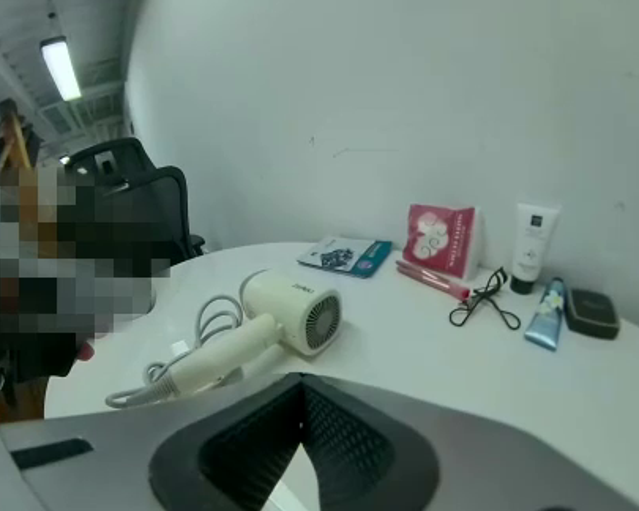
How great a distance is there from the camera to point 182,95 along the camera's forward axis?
0.818m

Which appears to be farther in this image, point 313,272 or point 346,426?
point 313,272

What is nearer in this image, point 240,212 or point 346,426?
point 346,426

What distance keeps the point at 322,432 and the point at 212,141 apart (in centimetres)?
92.2

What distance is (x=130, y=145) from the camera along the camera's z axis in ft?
2.136

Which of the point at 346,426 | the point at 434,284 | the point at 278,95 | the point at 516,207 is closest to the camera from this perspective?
the point at 346,426

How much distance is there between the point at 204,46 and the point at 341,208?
73.3 centimetres

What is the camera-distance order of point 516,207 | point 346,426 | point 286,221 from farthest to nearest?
point 286,221 > point 516,207 > point 346,426

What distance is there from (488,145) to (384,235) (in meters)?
0.228

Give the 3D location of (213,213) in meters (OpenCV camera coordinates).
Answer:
(-0.466, -0.188, 0.988)

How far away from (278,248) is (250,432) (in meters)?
0.485

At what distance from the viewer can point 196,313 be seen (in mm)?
354

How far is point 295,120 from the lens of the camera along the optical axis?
0.474 metres

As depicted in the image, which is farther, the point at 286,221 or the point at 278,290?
the point at 286,221

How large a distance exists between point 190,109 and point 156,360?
0.969 metres

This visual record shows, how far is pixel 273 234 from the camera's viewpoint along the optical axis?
706 mm

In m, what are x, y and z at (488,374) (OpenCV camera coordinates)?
(0.160, 0.110, 0.186)

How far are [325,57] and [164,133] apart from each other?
4.106ft

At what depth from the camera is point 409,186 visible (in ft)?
1.210

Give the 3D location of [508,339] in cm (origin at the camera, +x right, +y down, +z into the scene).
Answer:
(20.3, 8.8, 21.2)

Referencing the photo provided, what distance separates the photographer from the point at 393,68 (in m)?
0.299

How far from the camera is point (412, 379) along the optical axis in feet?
0.667

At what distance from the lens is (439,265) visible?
0.340 m
